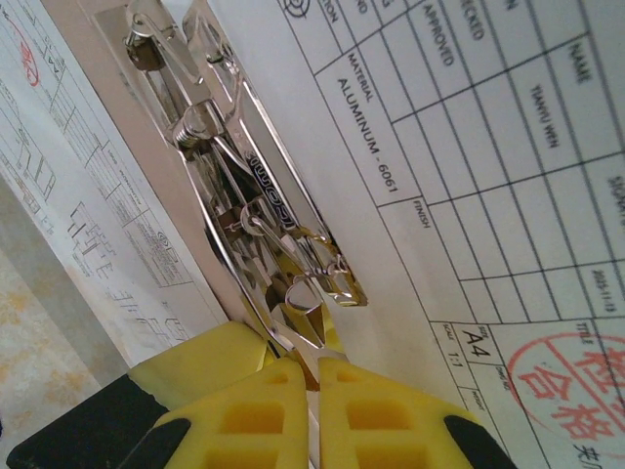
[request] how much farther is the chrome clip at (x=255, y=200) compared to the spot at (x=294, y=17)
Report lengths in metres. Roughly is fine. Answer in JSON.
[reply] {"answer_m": 0.03}
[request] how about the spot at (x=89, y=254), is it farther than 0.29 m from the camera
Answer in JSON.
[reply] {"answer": false}
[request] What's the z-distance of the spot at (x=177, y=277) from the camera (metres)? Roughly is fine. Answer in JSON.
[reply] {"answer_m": 0.15}
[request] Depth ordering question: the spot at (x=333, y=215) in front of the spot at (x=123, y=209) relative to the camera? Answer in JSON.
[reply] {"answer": true}
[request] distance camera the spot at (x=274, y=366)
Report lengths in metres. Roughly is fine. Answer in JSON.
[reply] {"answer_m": 0.08}
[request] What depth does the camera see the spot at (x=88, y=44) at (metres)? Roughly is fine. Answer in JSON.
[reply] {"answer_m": 0.11}
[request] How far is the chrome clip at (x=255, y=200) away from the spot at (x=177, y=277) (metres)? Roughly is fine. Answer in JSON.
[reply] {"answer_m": 0.08}
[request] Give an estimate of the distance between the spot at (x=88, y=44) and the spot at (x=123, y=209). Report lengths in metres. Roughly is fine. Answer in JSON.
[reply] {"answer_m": 0.06}
